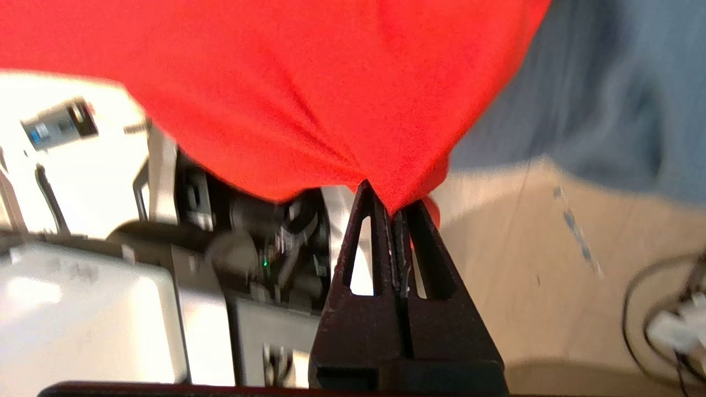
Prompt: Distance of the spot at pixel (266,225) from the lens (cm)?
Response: about 71.8 centimeters

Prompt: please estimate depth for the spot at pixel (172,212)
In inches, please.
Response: about 28.0 inches

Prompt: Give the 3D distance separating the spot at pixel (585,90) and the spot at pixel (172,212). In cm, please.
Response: about 72.8 centimeters

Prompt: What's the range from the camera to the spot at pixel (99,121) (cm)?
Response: about 101.3 centimeters

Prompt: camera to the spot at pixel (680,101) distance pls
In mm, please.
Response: about 140 millimeters

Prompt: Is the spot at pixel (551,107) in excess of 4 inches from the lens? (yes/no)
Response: yes

